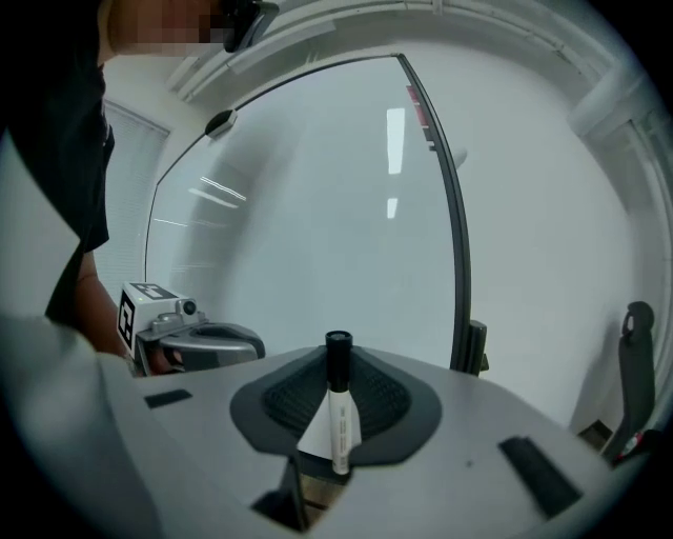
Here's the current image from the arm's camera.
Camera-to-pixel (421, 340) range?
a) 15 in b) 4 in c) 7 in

c

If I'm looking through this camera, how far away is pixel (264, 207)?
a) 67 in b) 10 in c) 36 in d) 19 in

b

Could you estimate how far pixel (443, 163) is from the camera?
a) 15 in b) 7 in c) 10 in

b

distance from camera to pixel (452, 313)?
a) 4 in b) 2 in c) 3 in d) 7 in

d

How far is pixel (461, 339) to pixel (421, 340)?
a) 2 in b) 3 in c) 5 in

a

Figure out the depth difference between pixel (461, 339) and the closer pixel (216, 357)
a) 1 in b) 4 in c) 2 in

c

